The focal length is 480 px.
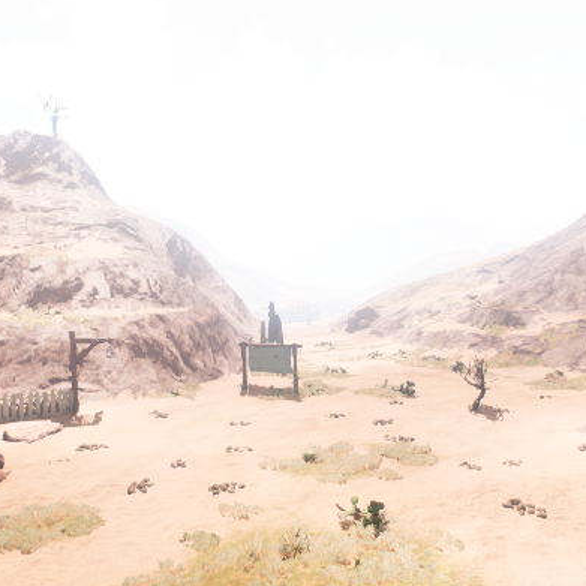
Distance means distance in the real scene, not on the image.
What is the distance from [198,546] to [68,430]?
371 inches

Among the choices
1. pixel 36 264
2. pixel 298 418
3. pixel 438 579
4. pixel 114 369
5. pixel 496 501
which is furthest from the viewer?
pixel 36 264

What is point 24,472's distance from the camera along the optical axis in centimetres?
1154

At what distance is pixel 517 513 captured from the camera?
8.84 meters

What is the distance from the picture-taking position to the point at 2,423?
636 inches

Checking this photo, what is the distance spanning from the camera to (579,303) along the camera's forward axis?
31049mm

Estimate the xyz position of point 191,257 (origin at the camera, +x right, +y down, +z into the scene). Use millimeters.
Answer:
(-10207, -3460, 47463)

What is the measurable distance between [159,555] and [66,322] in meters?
16.1

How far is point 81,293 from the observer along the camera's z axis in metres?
24.5

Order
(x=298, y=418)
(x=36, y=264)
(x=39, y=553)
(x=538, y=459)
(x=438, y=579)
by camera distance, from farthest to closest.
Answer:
(x=36, y=264) → (x=298, y=418) → (x=538, y=459) → (x=39, y=553) → (x=438, y=579)

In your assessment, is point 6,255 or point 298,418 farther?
point 6,255

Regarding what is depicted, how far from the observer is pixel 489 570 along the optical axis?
705 cm

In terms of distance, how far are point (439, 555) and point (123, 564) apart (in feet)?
16.2

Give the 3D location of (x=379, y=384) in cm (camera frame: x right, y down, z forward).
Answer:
(408, 439, 2278)

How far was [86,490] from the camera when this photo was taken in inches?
404

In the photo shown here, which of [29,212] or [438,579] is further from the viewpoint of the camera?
[29,212]

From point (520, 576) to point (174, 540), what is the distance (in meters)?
5.46

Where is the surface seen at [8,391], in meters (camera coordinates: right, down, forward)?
(-11.01, 3.86, 18.12)

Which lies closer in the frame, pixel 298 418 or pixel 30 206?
pixel 298 418

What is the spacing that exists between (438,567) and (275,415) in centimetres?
1024

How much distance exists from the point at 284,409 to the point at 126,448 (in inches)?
250

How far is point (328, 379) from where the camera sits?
24.6 m

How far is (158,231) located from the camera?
45213 millimetres
